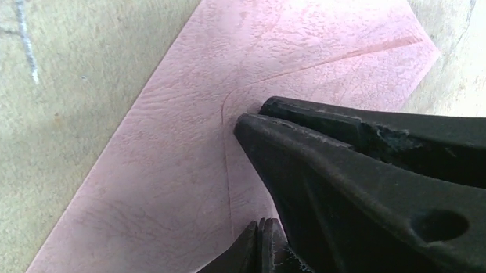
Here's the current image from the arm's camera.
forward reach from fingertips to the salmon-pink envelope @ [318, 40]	4.4 cm.
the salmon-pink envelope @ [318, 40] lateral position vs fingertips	Right 2.3 cm.
